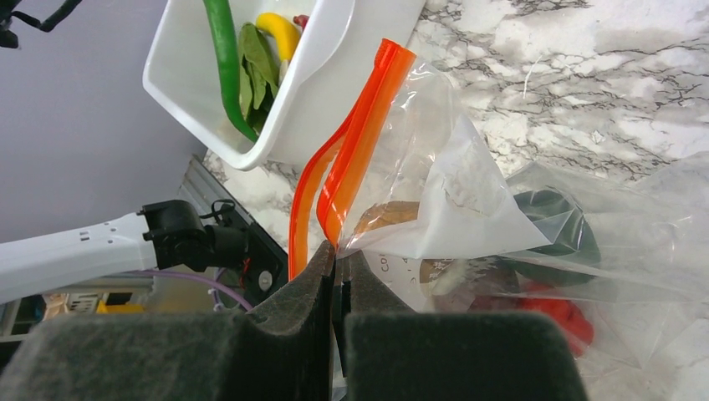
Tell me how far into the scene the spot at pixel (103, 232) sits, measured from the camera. About 42.9 centimetres
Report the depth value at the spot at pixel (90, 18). About 55.6 centimetres
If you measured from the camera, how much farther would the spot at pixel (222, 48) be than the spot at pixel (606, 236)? About 4.2 centimetres
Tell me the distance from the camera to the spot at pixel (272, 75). About 51.1 centimetres
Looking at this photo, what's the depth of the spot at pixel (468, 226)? About 14.0 centimetres
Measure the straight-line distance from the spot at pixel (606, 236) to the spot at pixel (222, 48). About 34.3 centimetres
